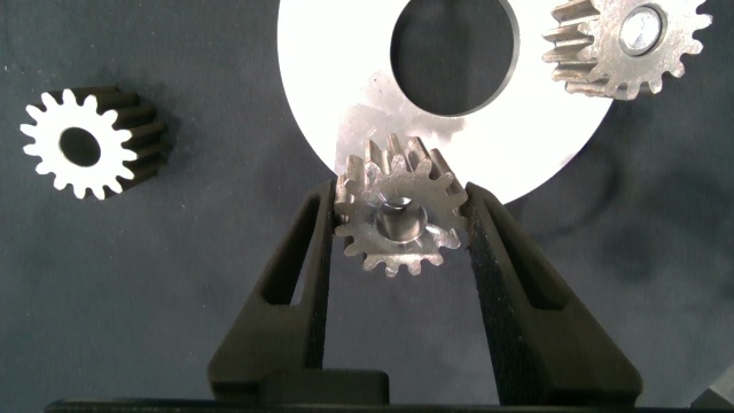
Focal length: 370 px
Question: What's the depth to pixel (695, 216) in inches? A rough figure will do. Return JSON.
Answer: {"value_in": 7}

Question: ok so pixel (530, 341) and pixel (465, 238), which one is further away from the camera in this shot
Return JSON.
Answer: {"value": "pixel (465, 238)"}

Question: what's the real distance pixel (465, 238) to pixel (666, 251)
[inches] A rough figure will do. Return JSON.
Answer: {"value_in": 4}

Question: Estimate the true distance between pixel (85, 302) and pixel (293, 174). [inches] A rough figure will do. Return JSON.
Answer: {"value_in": 5}

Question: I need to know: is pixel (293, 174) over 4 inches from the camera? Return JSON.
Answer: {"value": true}

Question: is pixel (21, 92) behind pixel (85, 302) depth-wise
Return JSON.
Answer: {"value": false}

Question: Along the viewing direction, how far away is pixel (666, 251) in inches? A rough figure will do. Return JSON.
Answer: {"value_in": 7}

